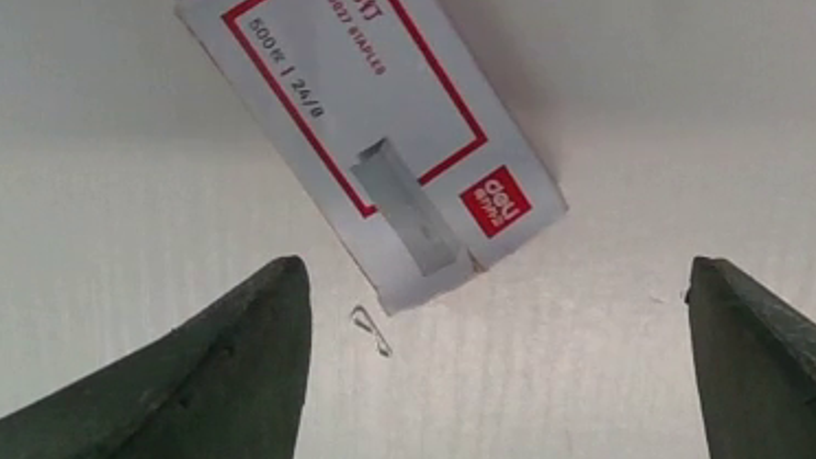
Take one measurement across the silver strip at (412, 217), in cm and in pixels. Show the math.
Physical size ≈ 2.6 cm
Endpoints: (367, 150), (446, 267)
Size in the image = √((446 - 367)² + (267 - 150)²) = 141 px
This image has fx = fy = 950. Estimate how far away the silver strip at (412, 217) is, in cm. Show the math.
Distance from the camera = focal length × physical size / size in the image = 950 × 2.6 / 141 = 17.5 cm
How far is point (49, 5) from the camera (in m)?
0.169
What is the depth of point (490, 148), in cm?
16.9
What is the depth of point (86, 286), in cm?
18.6
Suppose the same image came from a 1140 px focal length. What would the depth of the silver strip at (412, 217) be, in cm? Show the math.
Distance from the camera = focal length × physical size / size in the image = 1140 × 2.6 / 141 = 21.0 cm
